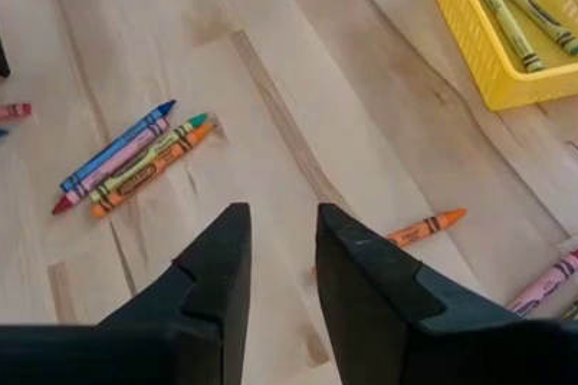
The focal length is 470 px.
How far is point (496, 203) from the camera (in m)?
0.262
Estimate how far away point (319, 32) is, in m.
0.331
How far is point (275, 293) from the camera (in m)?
0.255
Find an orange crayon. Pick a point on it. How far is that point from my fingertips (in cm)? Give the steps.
Where the fingertips would meet: at (297, 233), depth ~ 10.9 cm
Orange crayon: at (184, 145), depth ~ 29.7 cm
Ahead = object depth - fingertip depth = 29.7 - 10.9 = 18.8 cm
Right of the fingertips ~ -5.3 cm
Down from the fingertips ~ -2.3 cm
Straight-line distance = sqrt(ahead**2 + right**2 + down**2) = sqrt(18.8**2 + (-5.3)**2 + (-2.3)**2) = 19.7 cm
